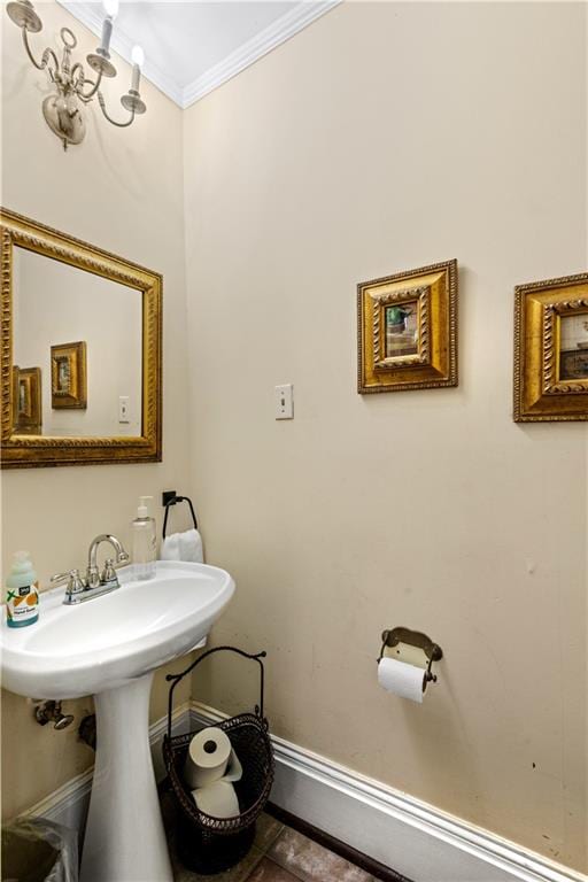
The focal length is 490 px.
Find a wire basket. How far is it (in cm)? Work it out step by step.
Location: (250, 791)
Endpoints: (211, 872), (234, 649)
Size in pixels = sqrt((234 - 211)**2 + (872 - 649)**2) = 224 px
Actual size ~ 49.4 cm
Depth = focal length * actual size / size in pixels = 490 * 49.4 / 224 = 108.1 cm
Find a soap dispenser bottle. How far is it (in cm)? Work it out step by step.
Location: (144, 541)
Endpoints: (144, 496), (145, 578)
Size in pixels = sqrt((145 - 144)**2 + (578 - 496)**2) = 82 px
Actual size ~ 19.8 cm
Depth = focal length * actual size / size in pixels = 490 * 19.8 / 82 = 118.3 cm
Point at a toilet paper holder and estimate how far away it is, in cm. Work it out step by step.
Location: (412, 641)
Endpoints: (384, 632), (439, 659)
Size in pixels = sqrt((439 - 384)**2 + (659 - 632)**2) = 61 px
Actual size ~ 13.0 cm
Depth = focal length * actual size / size in pixels = 490 * 13.0 / 61 = 104.4 cm
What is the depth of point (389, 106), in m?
1.055
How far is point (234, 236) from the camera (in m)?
1.291
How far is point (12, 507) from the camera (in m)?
1.010
